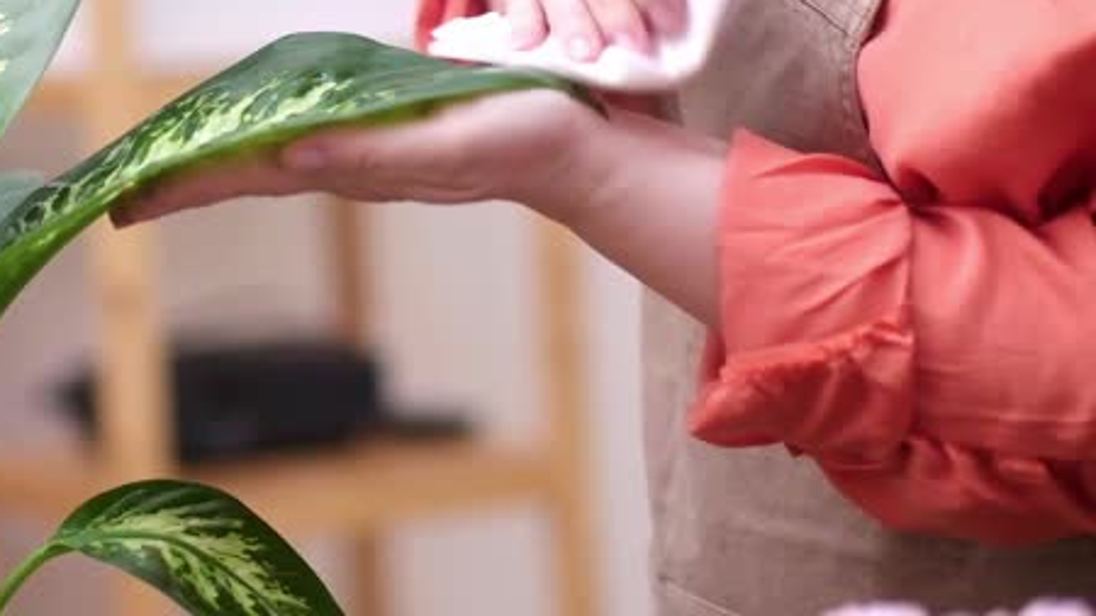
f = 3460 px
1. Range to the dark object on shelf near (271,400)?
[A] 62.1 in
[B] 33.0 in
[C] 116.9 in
[C] 116.9 in
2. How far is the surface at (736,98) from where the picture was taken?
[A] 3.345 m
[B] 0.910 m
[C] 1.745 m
[C] 1.745 m
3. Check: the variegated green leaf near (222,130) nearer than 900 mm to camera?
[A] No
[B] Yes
[A] No
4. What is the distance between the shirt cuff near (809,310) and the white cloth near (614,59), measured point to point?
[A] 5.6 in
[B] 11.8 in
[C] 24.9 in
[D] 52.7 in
[A] 5.6 in
